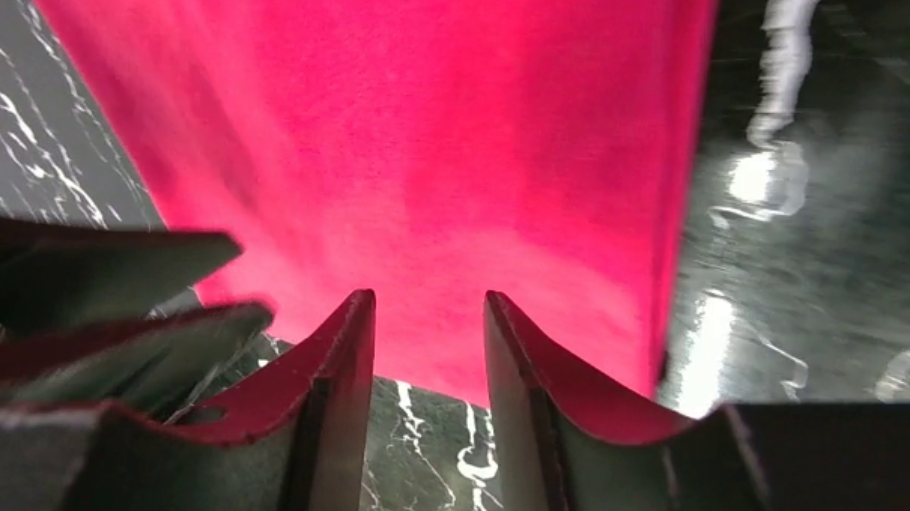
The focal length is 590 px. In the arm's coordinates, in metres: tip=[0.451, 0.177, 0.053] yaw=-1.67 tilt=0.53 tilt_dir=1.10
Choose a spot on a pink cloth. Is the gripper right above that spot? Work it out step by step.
Pink cloth: at (414, 74)
Spot straight below the gripper: (486, 223)
Offset right in the picture ≈ -0.022 m
Offset up in the picture ≈ 0.043 m
Picture right, in the arm's axes = (cos(yaw), sin(yaw)) = (cos(-1.67), sin(-1.67)) = (-0.099, -0.995)
Picture up, in the arm's axes = (-sin(yaw), cos(yaw)) = (0.995, -0.099)
Move = offset right * picture right + offset up * picture up = -0.022 * (-0.099, -0.995) + 0.043 * (0.995, -0.099) = (0.045, 0.018) m
Goal = tip + move = (0.451, 0.177) + (0.045, 0.018) = (0.496, 0.195) m
Length of the move = sqrt(0.045^2 + 0.018^2) = 0.048 m
Lined up (within 0.02 m)? 0.048 >= 0.02, so no
